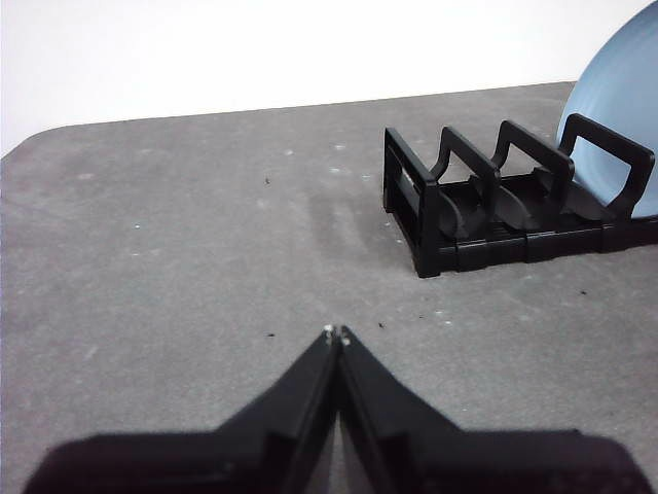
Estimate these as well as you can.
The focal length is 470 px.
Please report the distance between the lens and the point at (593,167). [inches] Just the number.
17.3

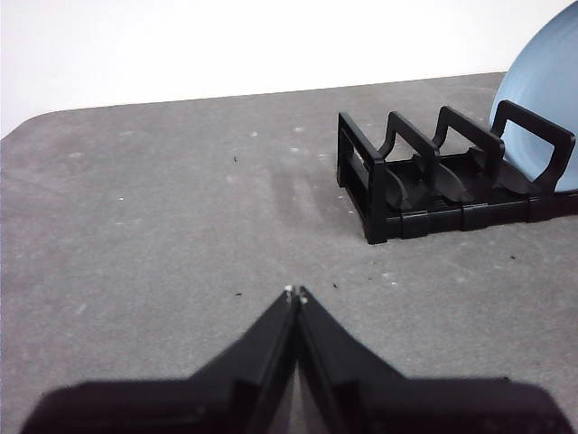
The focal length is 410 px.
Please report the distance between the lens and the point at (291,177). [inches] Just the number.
18.5

